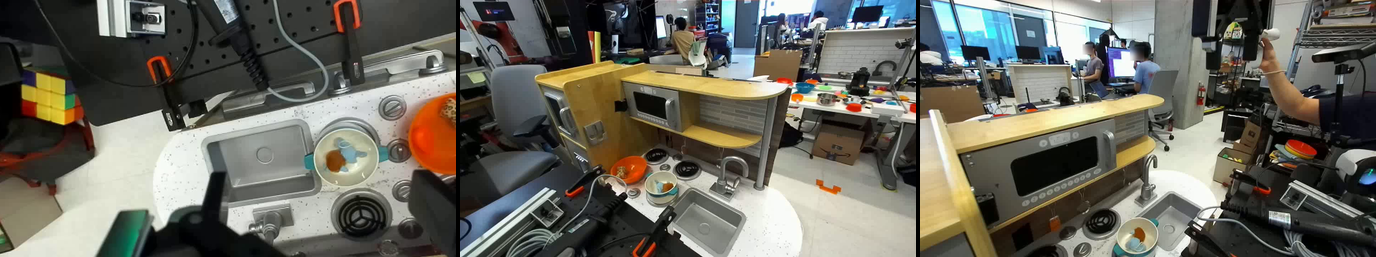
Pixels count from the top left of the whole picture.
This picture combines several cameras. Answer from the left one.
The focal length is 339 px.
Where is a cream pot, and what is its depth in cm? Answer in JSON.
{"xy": [361, 171], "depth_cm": 69.5}
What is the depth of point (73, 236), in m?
1.800
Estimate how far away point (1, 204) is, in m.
1.516
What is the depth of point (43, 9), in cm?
52.3
